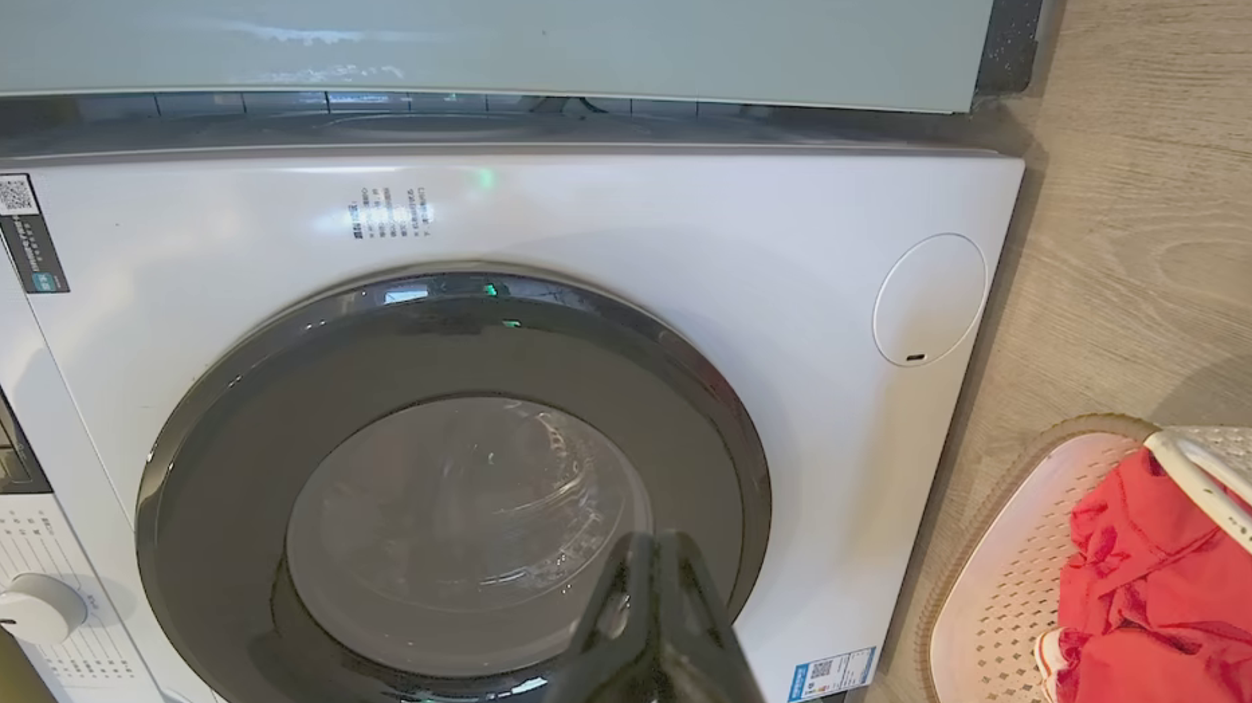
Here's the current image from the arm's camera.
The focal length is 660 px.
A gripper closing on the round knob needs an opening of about 5.3 cm.
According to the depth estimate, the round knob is 46.0 cm from the camera.
